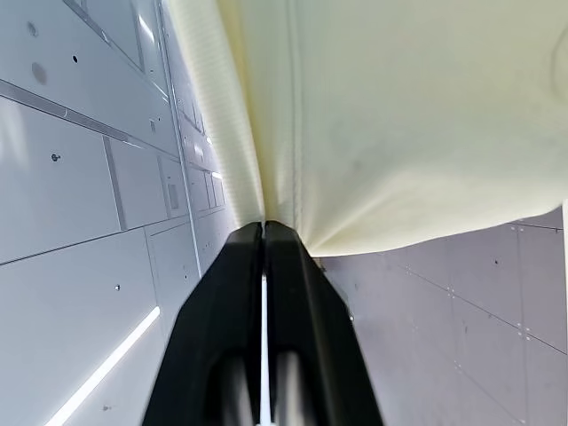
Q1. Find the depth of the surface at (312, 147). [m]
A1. Depth: 0.096 m.

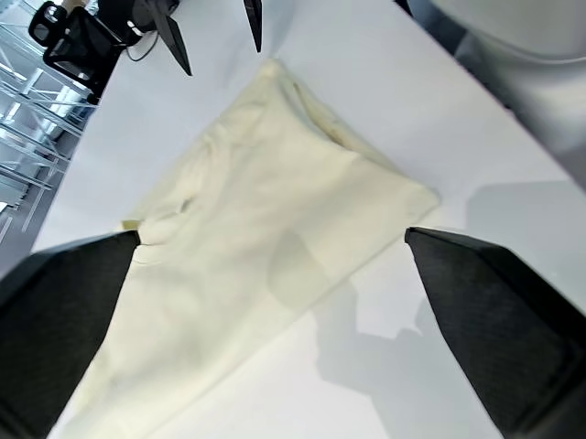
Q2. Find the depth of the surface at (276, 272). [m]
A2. Depth: 0.180 m.

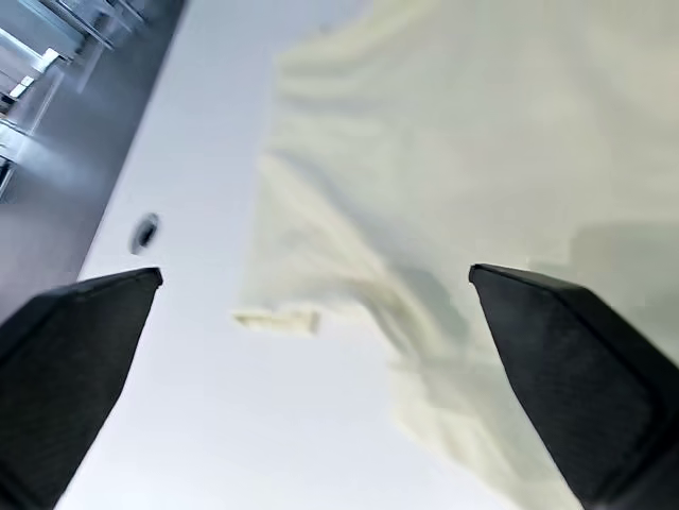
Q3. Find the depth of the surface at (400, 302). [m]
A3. Depth: 0.218 m.

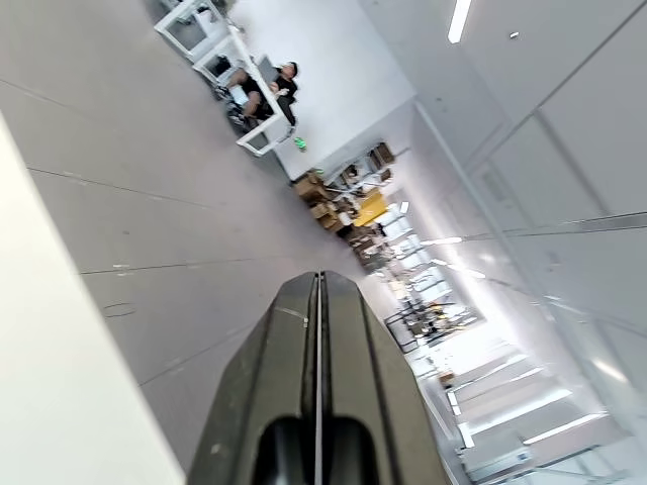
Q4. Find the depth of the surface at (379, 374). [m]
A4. Depth: 0.062 m.

